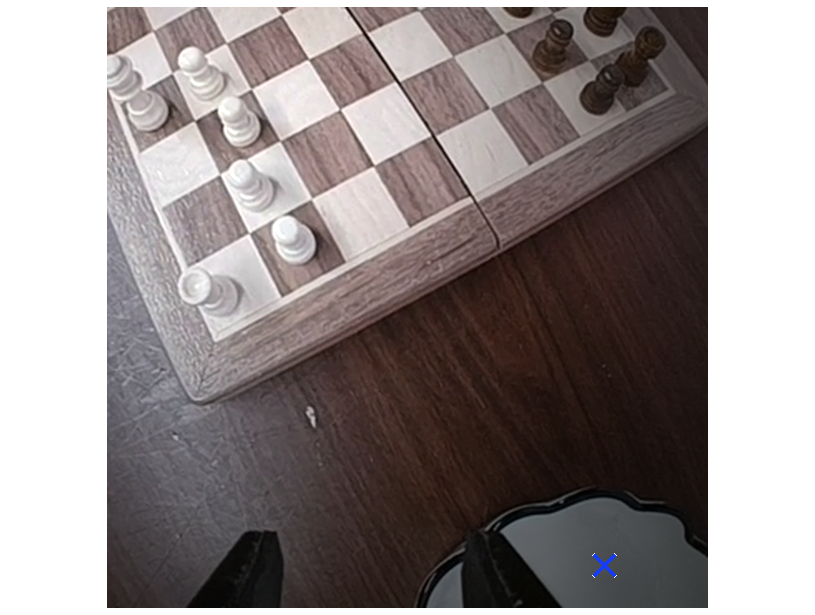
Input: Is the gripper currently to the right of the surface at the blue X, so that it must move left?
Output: No
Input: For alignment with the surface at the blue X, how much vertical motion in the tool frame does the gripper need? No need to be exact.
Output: Down by 0.10 metres
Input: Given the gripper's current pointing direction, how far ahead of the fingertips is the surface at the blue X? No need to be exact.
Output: About 0.06 metres
